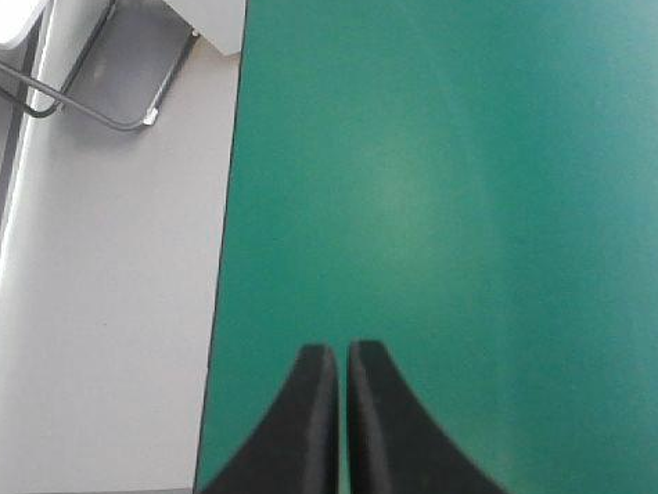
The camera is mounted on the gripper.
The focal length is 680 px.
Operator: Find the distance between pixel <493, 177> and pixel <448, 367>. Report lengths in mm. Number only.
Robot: 110
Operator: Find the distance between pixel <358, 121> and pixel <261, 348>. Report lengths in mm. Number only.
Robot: 156
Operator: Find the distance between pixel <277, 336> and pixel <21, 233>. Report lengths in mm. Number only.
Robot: 1545
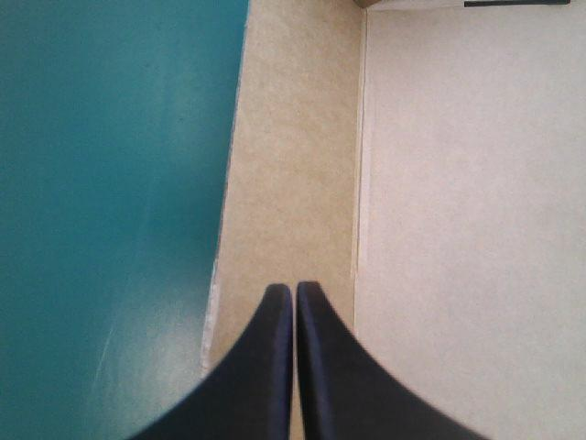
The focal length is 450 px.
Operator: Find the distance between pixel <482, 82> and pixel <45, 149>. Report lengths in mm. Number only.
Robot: 290
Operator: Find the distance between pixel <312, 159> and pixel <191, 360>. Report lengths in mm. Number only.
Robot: 137
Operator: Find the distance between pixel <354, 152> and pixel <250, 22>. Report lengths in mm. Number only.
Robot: 100
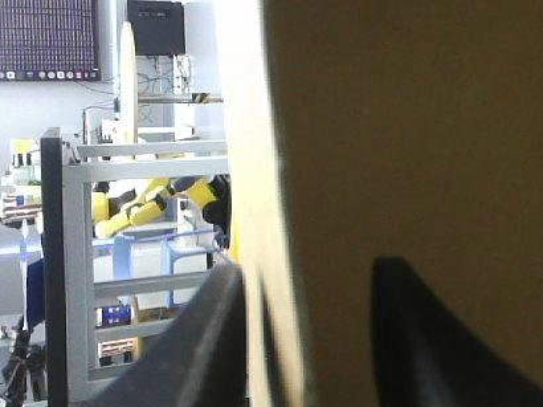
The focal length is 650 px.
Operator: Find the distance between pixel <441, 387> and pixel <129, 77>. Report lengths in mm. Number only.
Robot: 3606
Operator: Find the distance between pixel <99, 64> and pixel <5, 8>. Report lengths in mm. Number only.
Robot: 999
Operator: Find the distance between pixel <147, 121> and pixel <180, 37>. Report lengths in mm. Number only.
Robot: 967
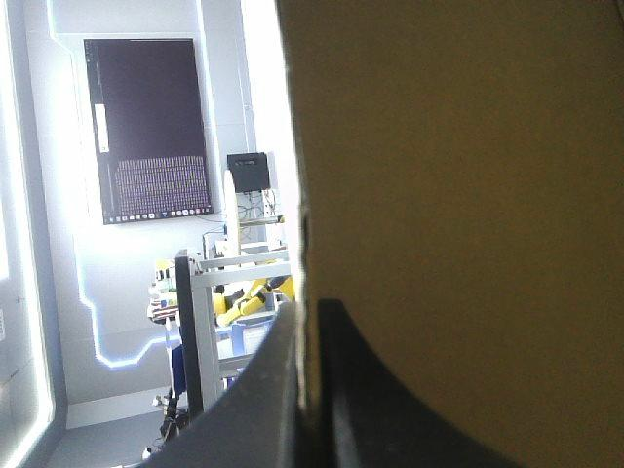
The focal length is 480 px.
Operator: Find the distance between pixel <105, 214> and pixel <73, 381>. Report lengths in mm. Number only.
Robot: 2175
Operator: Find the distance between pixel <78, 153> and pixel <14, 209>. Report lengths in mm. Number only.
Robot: 1108
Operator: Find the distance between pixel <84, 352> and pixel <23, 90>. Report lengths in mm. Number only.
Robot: 3349
